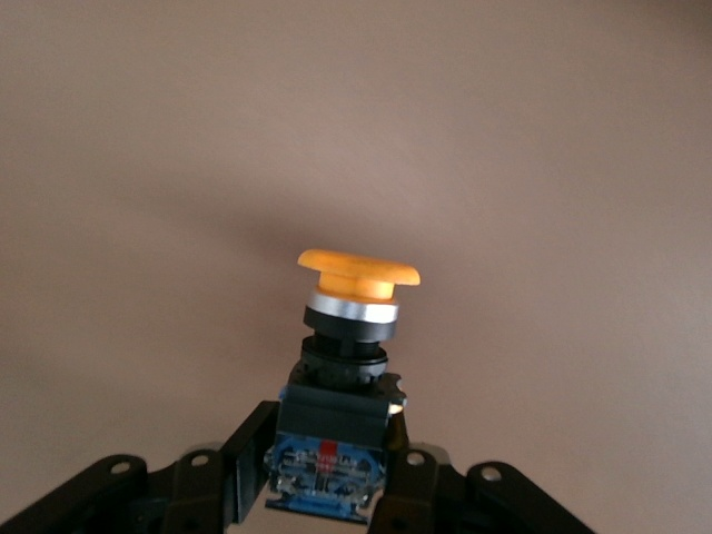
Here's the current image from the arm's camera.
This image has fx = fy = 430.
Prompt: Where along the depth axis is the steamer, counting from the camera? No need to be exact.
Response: no steamer in this image

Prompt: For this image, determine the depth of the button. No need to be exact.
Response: approx. 0.13 m

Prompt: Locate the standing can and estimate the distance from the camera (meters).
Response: not in the image

